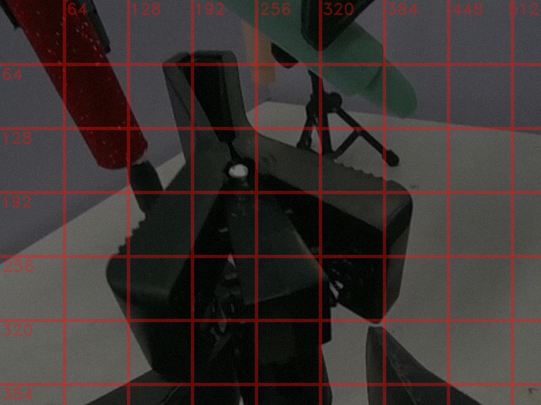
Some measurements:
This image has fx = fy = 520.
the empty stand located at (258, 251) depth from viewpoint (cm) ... 9
